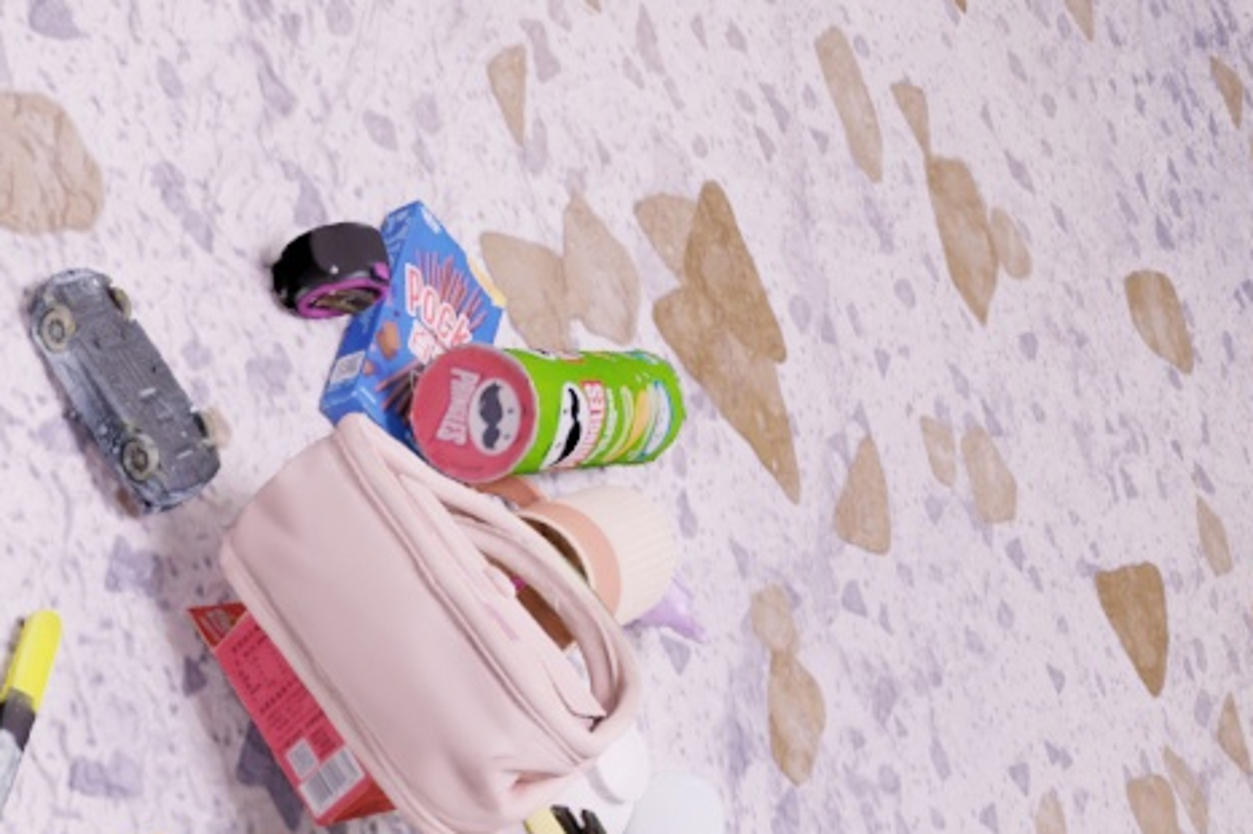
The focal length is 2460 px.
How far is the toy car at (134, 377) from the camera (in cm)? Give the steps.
Edges: (46, 280), (192, 499)
Actual span parallel to the image plane ≈ 12.2 cm
Span in the image = sqrt((192 - 46)^2 + (499 - 280)^2) = 263 px
Distance from the camera = focal length * actual span / span in the image = 2460 * 12.2 / 263 = 114.1 cm
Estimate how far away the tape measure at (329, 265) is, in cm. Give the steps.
Edges: (270, 270), (388, 270)
Actual span parallel to the image plane ≈ 6.1 cm
Span in the image = 388 - 270 = 118 px
Distance from the camera = focal length * actual span / span in the image = 2460 * 6.1 / 118 = 127.2 cm
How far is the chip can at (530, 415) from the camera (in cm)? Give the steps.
Edges: (407, 415), (686, 415)
Actual span parallel to the image plane ≈ 15.3 cm
Span in the image = 686 - 407 = 279 px
Distance from the camera = focal length * actual span / span in the image = 2460 * 15.3 / 279 = 134.9 cm
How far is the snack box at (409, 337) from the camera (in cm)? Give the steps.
Edges: (411, 201), (337, 421)
Actual span parallel to the image plane ≈ 12.6 cm
Span in the image = sqrt((411 - 337)^2 + (421 - 201)^2) = 232 px
Distance from the camera = focal length * actual span / span in the image = 2460 * 12.6 / 232 = 133.6 cm
